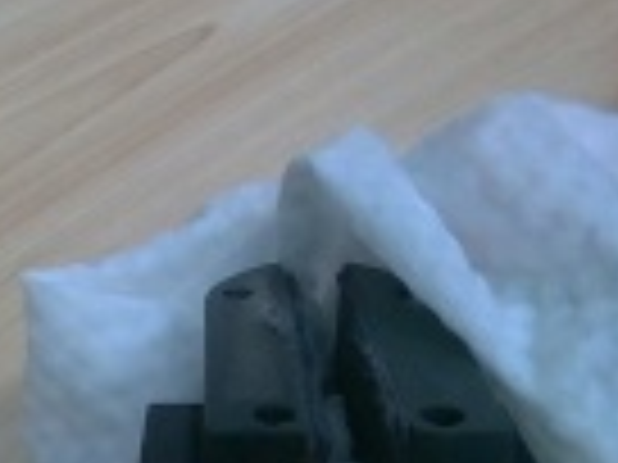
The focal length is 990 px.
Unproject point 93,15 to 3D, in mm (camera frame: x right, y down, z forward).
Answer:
(-49, -48, 223)

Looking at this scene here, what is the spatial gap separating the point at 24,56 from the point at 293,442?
0.161 meters

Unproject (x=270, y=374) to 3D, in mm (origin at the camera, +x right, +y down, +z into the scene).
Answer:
(-3, 13, 86)

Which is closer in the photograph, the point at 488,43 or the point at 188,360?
the point at 188,360

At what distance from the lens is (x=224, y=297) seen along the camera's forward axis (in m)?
0.101

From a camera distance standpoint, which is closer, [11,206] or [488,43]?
[11,206]

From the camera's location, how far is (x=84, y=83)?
21.2cm

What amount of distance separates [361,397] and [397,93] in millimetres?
137

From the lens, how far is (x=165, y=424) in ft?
0.289

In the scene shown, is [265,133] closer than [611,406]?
No

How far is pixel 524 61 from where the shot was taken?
222 millimetres

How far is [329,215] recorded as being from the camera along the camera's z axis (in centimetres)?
9.8

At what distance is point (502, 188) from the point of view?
87 mm

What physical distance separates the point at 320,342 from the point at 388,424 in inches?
1.02

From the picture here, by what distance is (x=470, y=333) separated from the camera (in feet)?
0.278

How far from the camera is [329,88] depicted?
8.45 inches

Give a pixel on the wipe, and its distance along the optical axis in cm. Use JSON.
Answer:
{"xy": [597, 297], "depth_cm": 8.1}

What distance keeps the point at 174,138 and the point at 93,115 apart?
0.060 ft
